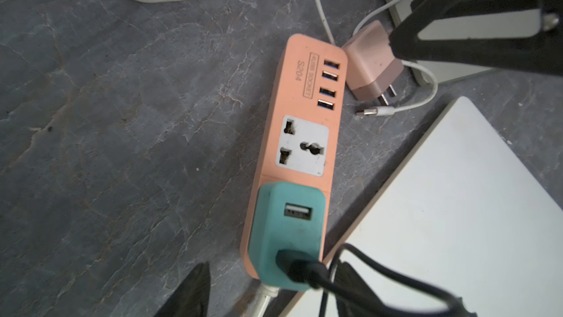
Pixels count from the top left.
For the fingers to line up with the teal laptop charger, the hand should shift 0.008 m to the right.
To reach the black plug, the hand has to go right.
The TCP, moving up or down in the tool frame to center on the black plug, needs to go 0.020 m up.
